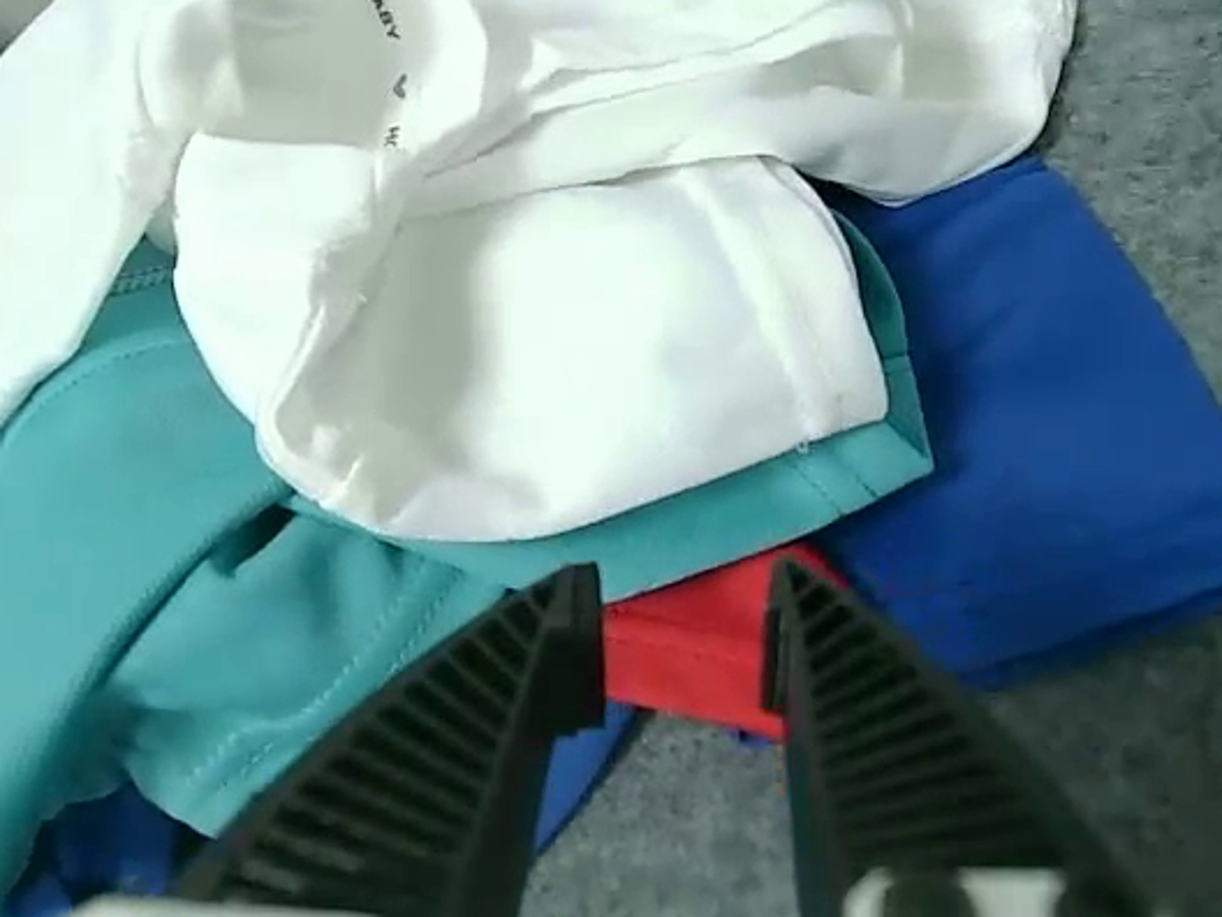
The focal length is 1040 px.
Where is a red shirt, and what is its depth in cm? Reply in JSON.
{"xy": [686, 656], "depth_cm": 19.4}
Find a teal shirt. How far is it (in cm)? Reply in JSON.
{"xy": [107, 549], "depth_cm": 17.7}
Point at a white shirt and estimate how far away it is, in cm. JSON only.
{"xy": [570, 274], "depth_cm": 19.0}
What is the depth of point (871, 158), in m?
0.216
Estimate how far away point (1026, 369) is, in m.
0.212
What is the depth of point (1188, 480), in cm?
19.1
